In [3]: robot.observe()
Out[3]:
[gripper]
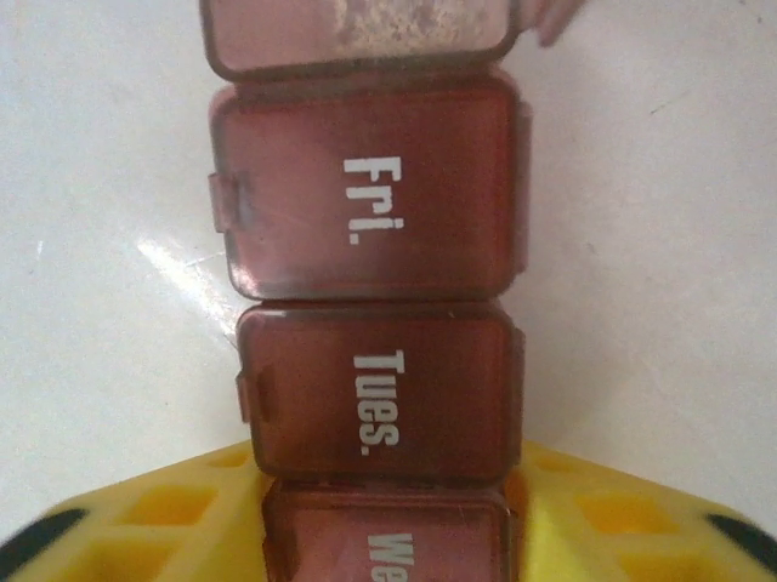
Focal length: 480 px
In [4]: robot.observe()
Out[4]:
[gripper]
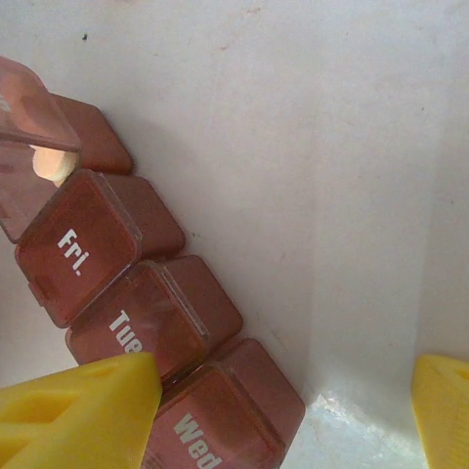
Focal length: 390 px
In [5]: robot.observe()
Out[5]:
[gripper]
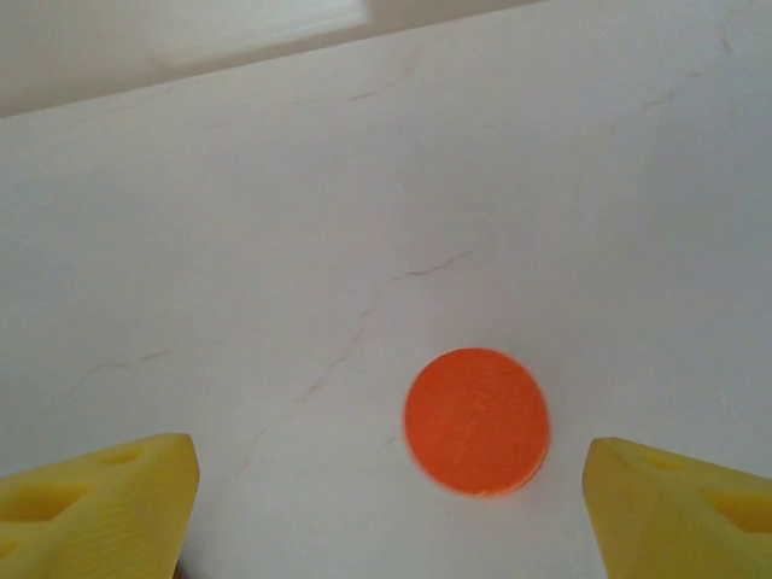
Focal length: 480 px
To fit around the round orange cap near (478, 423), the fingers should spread 5.0 centimeters.
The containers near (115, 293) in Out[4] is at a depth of 9.0 centimeters.
